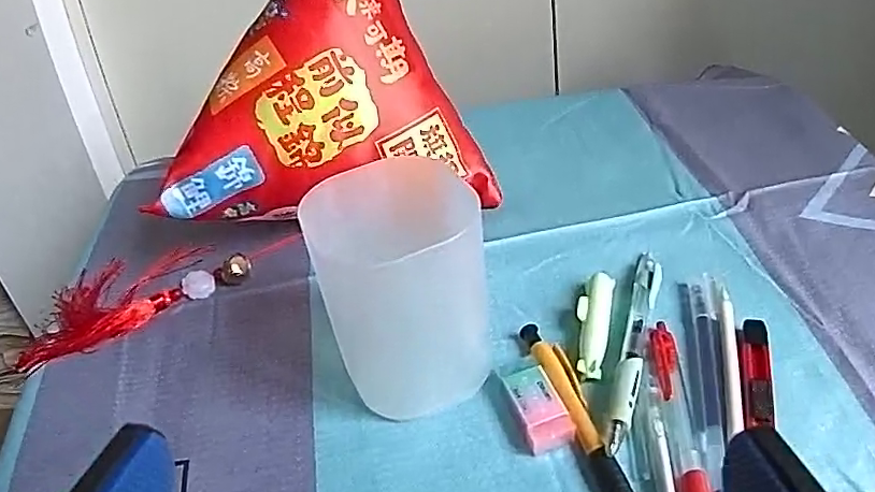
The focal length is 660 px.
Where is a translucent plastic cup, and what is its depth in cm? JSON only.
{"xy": [402, 293], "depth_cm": 24.5}
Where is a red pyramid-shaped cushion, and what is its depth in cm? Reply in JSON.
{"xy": [325, 78], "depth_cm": 34.6}
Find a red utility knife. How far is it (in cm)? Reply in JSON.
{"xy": [757, 385], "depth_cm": 27.4}
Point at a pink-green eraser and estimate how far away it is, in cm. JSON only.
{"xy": [540, 401], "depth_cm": 28.2}
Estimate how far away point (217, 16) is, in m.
0.652
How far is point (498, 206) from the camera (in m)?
0.413
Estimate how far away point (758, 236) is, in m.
0.365
